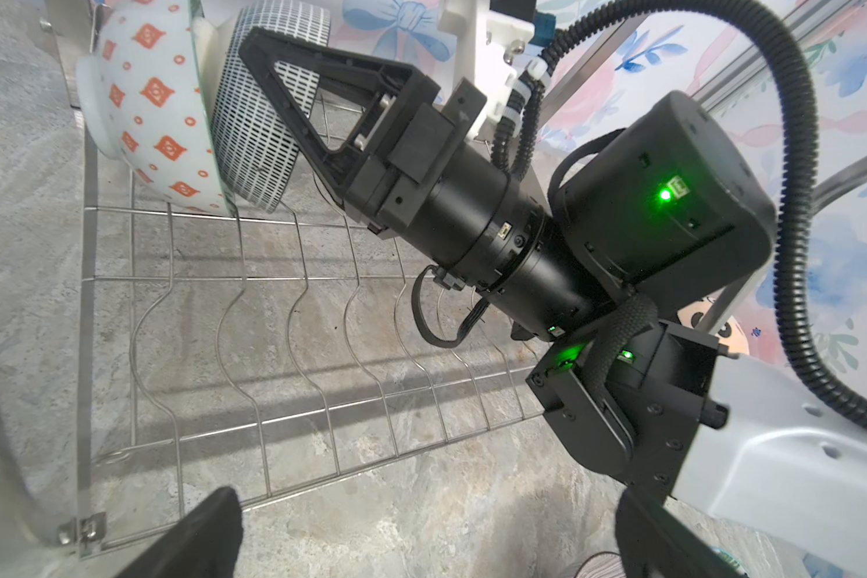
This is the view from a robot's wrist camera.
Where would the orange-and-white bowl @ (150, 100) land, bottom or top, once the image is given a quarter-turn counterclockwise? bottom
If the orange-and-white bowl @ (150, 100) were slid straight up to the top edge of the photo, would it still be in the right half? no
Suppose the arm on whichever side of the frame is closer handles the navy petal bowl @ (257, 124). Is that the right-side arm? no
